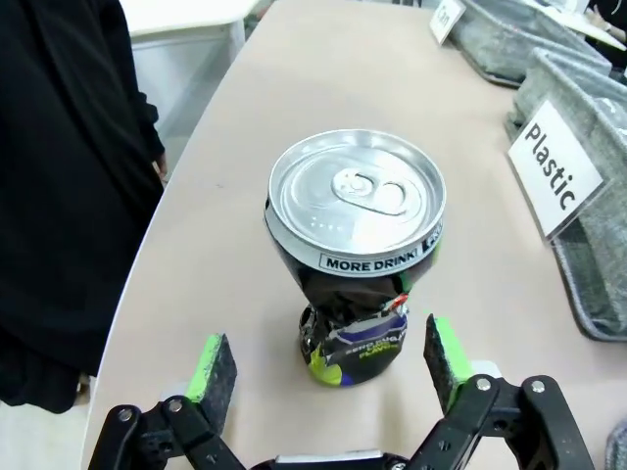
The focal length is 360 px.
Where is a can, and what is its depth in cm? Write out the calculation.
Pixel: (356, 201)
Edge pixels: (290, 272), (442, 229)
Span in the image = sqrt((442 - 290)**2 + (272 - 229)**2) = 158 px
True span ~ 4.6 cm
Distance from the camera = focal length * true span / span in the image = 360 * 4.6 / 158 = 10.5 cm
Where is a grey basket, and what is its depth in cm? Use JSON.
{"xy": [497, 33], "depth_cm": 36.8}
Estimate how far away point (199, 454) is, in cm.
7.4
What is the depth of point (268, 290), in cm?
22.9
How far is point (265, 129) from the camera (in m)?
0.336
